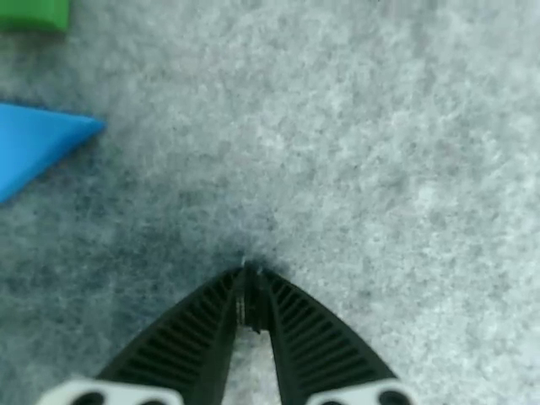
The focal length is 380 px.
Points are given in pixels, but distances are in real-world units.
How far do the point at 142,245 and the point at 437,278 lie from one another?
9.0 centimetres

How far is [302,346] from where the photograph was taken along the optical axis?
0.089 meters

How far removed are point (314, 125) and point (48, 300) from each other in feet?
0.318

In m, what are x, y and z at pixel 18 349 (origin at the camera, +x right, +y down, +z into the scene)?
(-0.081, 0.046, 0.118)

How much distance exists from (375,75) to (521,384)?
10.5 cm

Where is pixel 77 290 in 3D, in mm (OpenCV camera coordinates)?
(-62, 27, 117)

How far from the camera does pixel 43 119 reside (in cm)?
10.6

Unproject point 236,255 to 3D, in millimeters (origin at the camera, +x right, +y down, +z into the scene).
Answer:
(-13, 16, 116)

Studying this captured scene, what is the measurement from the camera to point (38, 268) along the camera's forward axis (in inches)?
4.58

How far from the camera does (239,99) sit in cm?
11.2

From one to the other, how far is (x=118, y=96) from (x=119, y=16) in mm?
23

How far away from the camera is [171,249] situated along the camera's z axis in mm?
116

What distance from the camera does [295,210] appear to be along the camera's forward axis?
115 mm

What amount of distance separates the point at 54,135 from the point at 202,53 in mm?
47

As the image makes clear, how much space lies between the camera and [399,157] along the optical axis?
0.114 meters

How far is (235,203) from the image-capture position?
11.5 cm

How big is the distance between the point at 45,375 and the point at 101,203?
0.057 metres

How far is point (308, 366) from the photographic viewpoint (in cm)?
8.4
